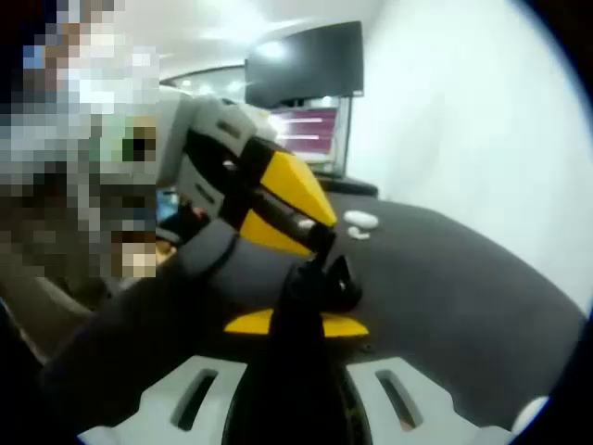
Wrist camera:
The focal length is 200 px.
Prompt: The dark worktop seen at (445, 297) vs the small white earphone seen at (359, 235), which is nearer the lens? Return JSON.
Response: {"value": "dark worktop"}

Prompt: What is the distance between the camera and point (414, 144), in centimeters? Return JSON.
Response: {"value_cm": 86.0}

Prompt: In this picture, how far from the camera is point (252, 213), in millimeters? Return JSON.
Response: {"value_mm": 117}

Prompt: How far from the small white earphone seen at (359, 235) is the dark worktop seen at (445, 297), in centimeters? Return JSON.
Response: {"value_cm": 16.2}

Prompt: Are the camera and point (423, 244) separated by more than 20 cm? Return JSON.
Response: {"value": true}

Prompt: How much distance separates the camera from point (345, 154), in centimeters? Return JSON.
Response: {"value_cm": 240.7}

